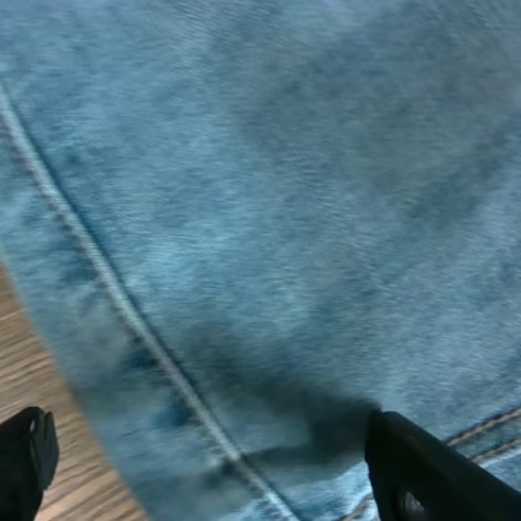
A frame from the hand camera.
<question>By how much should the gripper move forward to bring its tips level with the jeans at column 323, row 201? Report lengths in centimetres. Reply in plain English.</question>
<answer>In the gripper's forward direction, the gap from the tips to the jeans at column 323, row 201 measures 4.6 centimetres.</answer>
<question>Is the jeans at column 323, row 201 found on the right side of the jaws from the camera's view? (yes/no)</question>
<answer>yes</answer>
